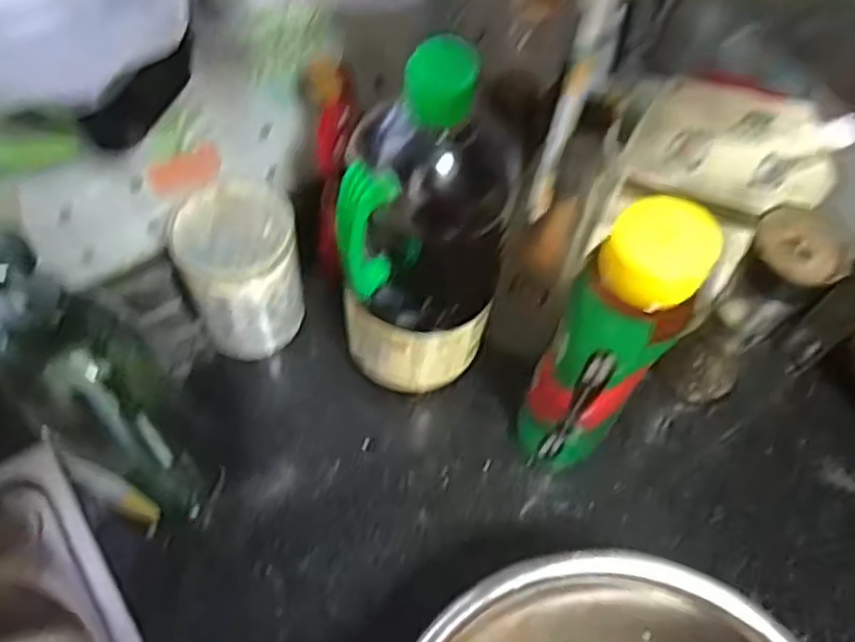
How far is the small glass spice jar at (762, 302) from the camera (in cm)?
53.4
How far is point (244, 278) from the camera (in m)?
0.518
